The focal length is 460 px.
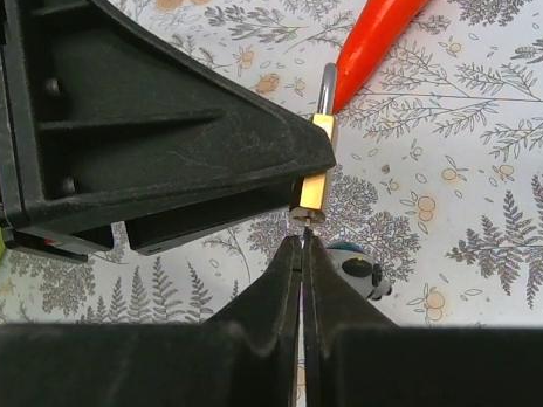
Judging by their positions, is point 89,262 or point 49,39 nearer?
point 49,39

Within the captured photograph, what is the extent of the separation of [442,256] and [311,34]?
209 mm

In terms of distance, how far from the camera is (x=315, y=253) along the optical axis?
125 mm

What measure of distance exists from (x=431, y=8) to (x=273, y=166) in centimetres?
26.5

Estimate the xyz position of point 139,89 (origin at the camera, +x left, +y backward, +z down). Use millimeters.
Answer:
(39, -138, -34)

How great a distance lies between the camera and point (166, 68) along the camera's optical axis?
0.457ft

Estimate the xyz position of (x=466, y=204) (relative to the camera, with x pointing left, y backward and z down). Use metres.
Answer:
(-0.119, -0.273, 0.000)

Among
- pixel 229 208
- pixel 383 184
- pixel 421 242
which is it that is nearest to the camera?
pixel 229 208

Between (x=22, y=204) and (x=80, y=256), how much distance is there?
0.194 feet

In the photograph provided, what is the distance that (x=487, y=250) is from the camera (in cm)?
25.9

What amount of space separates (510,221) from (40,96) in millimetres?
245

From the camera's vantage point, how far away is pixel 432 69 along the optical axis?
0.31m

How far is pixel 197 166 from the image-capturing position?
13.3cm

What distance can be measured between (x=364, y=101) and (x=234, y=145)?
215 mm

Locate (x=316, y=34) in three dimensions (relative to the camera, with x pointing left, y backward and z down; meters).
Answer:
(-0.037, -0.367, -0.137)

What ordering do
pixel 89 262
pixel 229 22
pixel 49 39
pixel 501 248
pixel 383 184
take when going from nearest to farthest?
pixel 49 39
pixel 501 248
pixel 383 184
pixel 89 262
pixel 229 22

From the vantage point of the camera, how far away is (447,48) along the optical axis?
31.3 cm

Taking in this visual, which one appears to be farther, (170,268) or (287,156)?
(170,268)

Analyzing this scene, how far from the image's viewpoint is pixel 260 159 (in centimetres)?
13.5

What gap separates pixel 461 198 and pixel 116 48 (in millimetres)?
217

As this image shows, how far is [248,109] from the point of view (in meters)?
0.14

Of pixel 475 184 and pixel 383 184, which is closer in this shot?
pixel 475 184

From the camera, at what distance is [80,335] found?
35 mm
